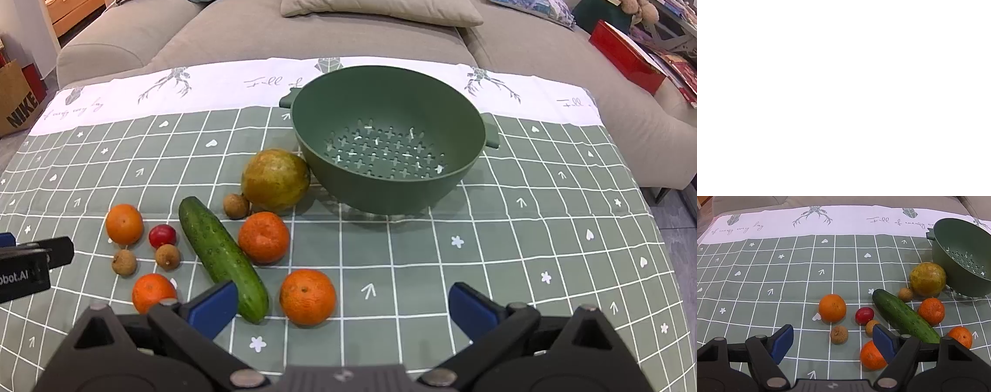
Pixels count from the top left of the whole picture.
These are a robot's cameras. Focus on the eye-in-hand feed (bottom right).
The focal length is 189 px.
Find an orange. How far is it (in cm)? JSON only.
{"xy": [872, 355], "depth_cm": 23.7}
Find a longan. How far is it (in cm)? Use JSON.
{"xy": [839, 334], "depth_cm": 27.2}
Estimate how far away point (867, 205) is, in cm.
54.7
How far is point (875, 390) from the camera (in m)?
0.058
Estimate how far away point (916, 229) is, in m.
0.465
